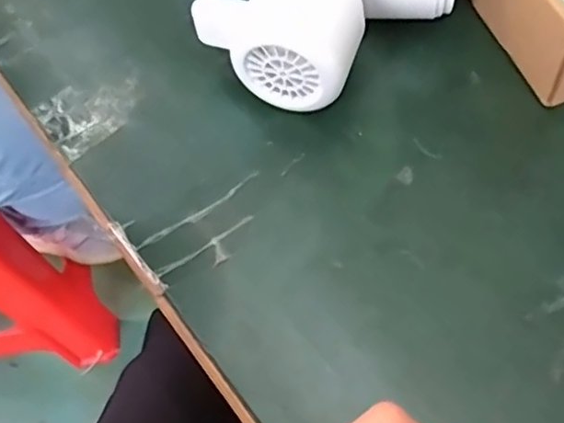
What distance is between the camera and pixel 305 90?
32.2cm

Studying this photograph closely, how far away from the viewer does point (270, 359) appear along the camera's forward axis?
0.885 feet

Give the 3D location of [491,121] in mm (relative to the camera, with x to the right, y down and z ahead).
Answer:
(109, -46, 324)

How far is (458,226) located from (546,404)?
0.088m

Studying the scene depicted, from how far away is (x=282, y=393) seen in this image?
0.866ft

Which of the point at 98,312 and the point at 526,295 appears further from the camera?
the point at 98,312

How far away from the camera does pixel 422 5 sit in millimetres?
346

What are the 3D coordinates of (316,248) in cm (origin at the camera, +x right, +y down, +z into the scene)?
(1.7, 1.8, 29.5)

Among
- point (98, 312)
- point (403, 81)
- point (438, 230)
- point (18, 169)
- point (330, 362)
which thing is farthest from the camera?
point (98, 312)

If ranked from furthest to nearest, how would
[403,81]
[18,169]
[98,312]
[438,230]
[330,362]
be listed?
[98,312], [18,169], [403,81], [438,230], [330,362]

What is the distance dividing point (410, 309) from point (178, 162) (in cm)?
14.1

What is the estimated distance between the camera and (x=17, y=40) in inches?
15.23

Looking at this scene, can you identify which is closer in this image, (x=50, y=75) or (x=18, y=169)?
(x=50, y=75)

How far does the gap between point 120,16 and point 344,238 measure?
0.202 metres

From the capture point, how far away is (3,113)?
1.914 ft

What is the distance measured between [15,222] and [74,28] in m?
0.595

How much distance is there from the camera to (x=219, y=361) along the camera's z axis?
271 millimetres

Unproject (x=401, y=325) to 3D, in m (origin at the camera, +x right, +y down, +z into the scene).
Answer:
(0.052, 0.050, 0.270)

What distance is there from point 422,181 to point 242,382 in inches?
5.15

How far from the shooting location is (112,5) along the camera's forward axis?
0.394 meters

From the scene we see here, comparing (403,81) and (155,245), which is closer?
(155,245)

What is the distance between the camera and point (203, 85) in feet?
1.195

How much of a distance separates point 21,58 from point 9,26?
28 millimetres
